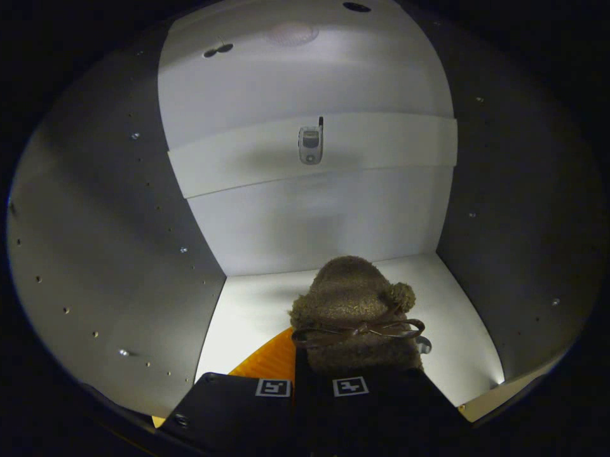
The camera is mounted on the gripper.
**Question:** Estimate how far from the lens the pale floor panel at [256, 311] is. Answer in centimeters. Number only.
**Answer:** 23.9

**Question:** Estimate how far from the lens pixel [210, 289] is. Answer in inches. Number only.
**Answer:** 10.3

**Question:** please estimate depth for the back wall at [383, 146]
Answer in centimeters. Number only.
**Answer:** 19.0

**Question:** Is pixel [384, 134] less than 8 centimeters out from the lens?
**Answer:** no

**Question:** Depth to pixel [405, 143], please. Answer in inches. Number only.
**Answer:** 7.3

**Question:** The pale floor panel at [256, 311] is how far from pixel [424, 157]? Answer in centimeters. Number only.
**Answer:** 29.1

